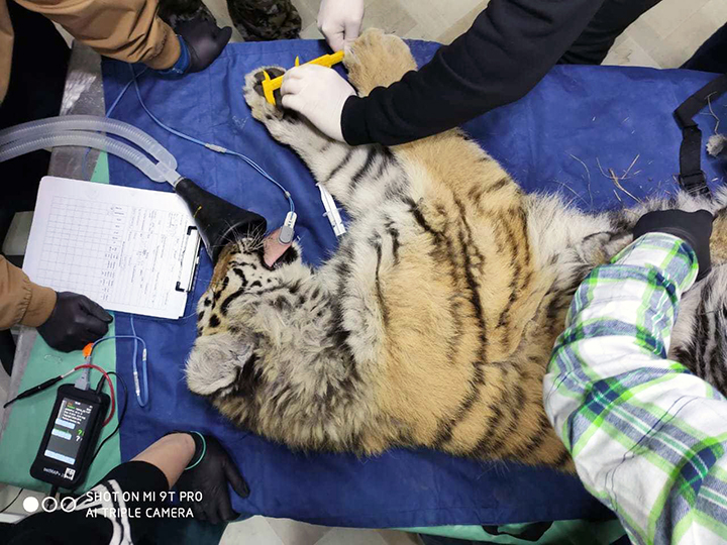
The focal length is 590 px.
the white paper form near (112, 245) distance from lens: 1.020 m
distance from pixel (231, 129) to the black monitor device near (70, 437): 0.595 m
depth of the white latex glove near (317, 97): 0.959 m
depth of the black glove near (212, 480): 0.976 m
